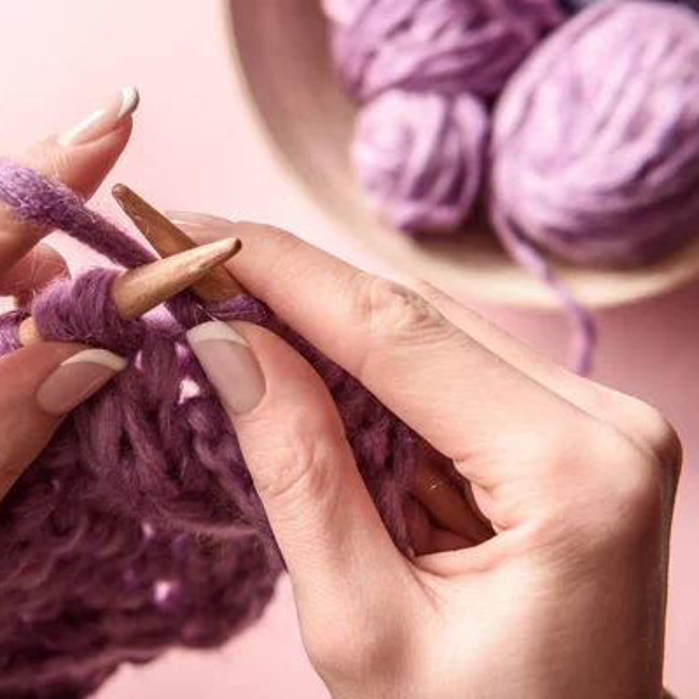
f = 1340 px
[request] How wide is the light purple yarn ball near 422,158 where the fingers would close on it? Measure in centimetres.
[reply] 3.8 cm
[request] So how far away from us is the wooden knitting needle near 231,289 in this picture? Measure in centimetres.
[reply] 23.4 cm
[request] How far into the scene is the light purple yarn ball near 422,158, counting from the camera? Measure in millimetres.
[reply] 358 mm
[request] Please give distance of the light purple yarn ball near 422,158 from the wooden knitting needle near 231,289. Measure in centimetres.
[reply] 14.1 cm
